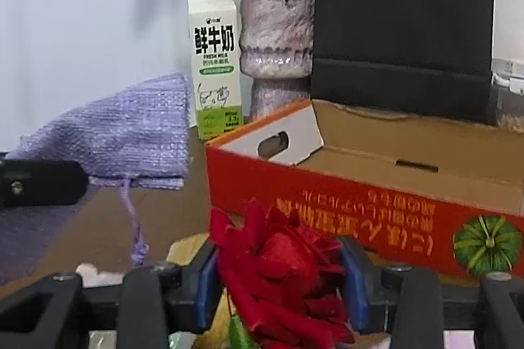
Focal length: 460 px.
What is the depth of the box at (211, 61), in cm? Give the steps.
Real size ≈ 7.1 cm
Opposite edges: (191, 63), (239, 60)
Size in the image = √((239 - 191)² + (63 - 60)²) = 48 px
Distance = focal length · real size / size in the image = 460 · 7.1 / 48 = 68.0 cm
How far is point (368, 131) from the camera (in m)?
0.609
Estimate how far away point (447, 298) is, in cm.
8.7
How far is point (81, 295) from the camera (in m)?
0.085
